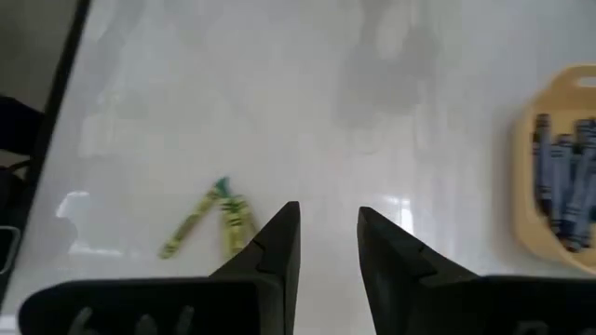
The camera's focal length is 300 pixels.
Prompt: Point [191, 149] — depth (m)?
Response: 0.303 metres

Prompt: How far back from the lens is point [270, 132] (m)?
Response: 0.302 metres

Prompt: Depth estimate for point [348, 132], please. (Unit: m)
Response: 0.296 metres

